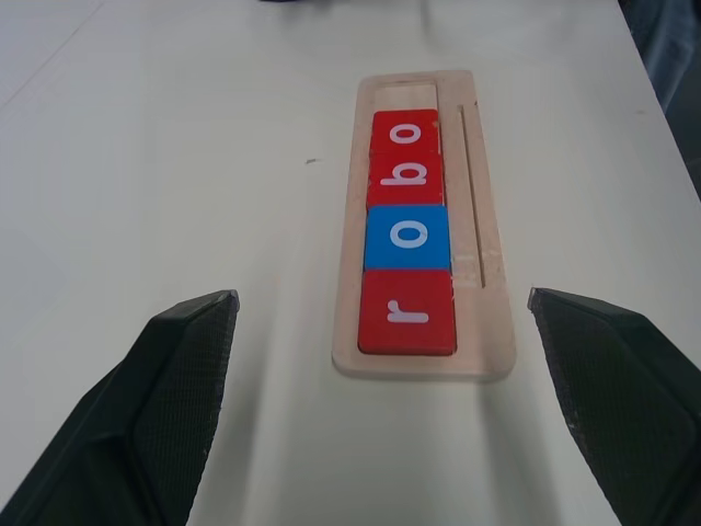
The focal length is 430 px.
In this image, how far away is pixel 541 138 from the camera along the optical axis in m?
0.190

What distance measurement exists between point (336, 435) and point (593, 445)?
2.81 inches

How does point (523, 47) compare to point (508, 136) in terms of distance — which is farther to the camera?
point (523, 47)

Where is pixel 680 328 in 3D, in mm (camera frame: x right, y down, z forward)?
(104, 20, 134)

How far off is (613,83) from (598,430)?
193mm

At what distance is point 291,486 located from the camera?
0.122m

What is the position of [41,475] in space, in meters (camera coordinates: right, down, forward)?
(-0.040, 0.027, 0.055)

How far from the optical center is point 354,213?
0.565 ft

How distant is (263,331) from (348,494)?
0.199 feet

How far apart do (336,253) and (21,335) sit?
0.419 ft

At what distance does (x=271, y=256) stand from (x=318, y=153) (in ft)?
0.200

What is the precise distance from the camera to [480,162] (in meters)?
0.179

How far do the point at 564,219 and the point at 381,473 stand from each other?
11.3cm

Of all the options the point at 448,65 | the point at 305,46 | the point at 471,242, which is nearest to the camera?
the point at 471,242

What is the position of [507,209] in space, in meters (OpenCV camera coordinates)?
(0.062, -0.022, 0.169)

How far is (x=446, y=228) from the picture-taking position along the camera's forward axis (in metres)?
0.155

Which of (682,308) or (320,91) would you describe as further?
(320,91)

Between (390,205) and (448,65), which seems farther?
(448,65)

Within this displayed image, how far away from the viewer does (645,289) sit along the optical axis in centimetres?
14.3

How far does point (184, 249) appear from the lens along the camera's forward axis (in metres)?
0.181

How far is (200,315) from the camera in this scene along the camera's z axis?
0.084m

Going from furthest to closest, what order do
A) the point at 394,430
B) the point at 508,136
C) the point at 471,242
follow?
the point at 508,136 > the point at 471,242 > the point at 394,430

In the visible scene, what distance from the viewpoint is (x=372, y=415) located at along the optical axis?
130 millimetres
